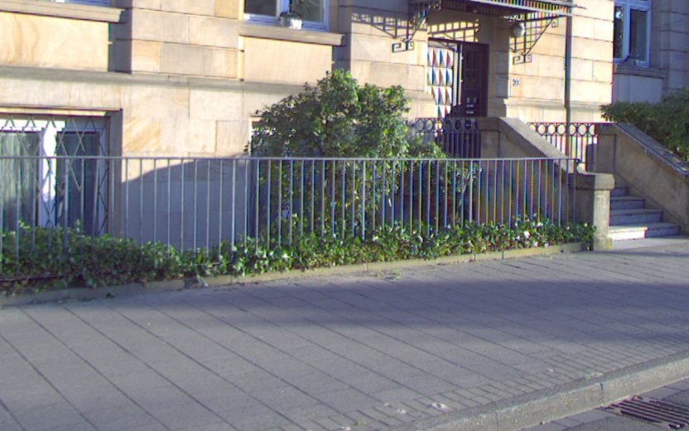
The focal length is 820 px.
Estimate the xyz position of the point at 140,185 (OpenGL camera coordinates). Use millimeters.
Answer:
(-2634, 381, -10506)

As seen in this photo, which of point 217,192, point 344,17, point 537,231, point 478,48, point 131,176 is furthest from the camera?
point 478,48

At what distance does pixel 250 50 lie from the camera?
454 inches

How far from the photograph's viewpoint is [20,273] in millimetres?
6160

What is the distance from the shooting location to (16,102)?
373 inches

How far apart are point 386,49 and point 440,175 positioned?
3255mm

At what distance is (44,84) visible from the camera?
963 centimetres

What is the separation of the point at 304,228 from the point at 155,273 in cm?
160

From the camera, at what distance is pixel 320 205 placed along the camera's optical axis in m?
9.07

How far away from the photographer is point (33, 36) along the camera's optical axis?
381 inches

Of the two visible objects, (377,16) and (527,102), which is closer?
(377,16)

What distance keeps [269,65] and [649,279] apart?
592cm

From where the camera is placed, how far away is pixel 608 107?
14246mm

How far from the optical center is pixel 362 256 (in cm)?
813

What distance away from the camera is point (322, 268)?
7849 mm

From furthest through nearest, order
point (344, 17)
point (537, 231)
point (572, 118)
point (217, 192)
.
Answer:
point (572, 118) → point (344, 17) → point (217, 192) → point (537, 231)

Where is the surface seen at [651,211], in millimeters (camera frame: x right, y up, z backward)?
(4506, 64, -12359)

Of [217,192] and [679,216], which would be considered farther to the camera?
[679,216]

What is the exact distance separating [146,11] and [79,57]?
41.2 inches

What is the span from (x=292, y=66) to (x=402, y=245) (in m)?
4.44

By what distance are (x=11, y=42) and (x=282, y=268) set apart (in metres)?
4.64

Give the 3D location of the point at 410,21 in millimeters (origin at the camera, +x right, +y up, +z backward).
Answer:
(1053, 3003, -13125)
